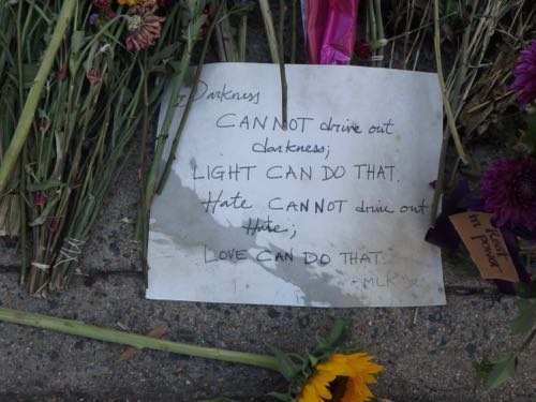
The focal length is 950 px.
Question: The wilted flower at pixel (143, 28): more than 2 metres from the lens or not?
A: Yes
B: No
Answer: B

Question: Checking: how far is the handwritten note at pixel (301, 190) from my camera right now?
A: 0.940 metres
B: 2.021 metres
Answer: A

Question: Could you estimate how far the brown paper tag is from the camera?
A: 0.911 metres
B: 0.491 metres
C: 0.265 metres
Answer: A

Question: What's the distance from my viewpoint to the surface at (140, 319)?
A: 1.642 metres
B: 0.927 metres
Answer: B

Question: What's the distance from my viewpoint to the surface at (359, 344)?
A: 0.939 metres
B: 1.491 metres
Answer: A

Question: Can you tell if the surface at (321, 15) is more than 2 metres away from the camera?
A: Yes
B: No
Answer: B

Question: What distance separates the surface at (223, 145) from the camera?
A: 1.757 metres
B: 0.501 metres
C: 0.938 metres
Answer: C

